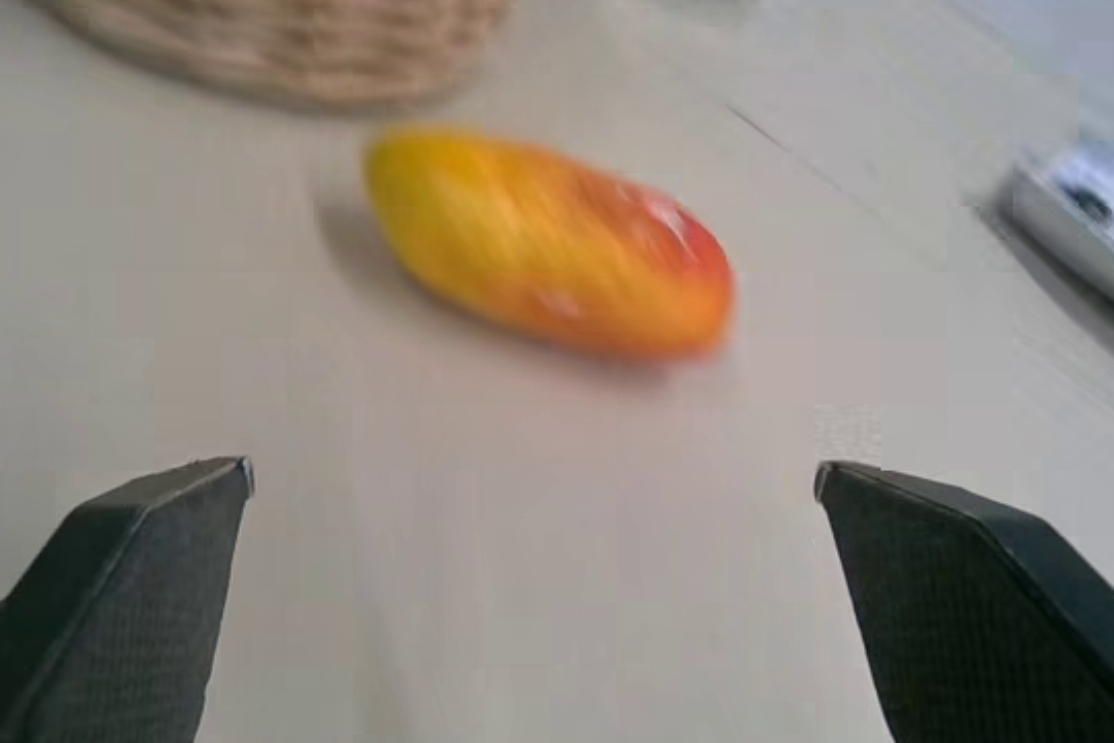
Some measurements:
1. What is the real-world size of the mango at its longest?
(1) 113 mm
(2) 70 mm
(1) 113 mm
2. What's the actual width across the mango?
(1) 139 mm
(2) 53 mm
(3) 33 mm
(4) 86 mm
(2) 53 mm
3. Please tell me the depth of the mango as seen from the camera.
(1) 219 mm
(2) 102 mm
(1) 219 mm
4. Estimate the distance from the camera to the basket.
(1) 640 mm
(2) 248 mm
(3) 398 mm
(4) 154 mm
(2) 248 mm
